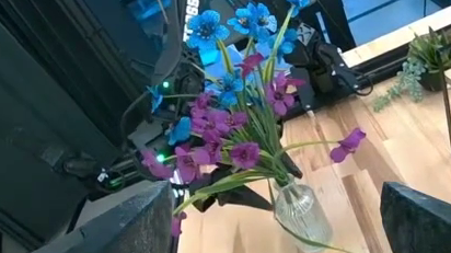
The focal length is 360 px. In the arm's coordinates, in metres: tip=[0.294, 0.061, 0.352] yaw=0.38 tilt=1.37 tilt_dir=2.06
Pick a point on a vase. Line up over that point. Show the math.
Vase: at (299, 211)
Spot straight below the gripper: below the picture
Error right in the picture ~ -0.075 m
Error up in the picture ~ 0.250 m
Picture right, in the arm's axes = (cos(yaw), sin(yaw)) = (cos(0.38), sin(0.38)) = (0.929, 0.371)
Picture up, in the arm's axes = (-sin(yaw), cos(yaw)) = (-0.371, 0.929)
Move = error right * picture right + error up * picture up = -0.075 * (0.929, 0.371) + 0.250 * (-0.371, 0.929) = (-0.162, 0.204) m
Target = tip + move = (0.294, 0.061) + (-0.162, 0.204) = (0.132, 0.265) m
Distance to move = sqrt((-0.162)**2 + 0.204**2) = 0.260 m
Lined up before moving (within 0.02 m)? 0.260 >= 0.02, so no
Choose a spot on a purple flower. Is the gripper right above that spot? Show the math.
Purple flower: at (347, 146)
Spot straight below the gripper: below the picture
Error right in the picture ~ 0.018 m
Error up in the picture ~ 0.156 m
Picture right, in the arm's axes = (cos(yaw), sin(yaw)) = (cos(0.38), sin(0.38)) = (0.929, 0.371)
Picture up, in the arm's axes = (-sin(yaw), cos(yaw)) = (-0.371, 0.929)
Move = error right * picture right + error up * picture up = 0.018 * (0.929, 0.371) + 0.156 * (-0.371, 0.929) = (-0.041, 0.152) m
Target = tip + move = (0.294, 0.061) + (-0.041, 0.152) = (0.253, 0.213) m
Distance to move = sqrt((-0.041)**2 + 0.152**2) = 0.157 m
Lined up (within 0.02 m)? 0.157 >= 0.02, so no
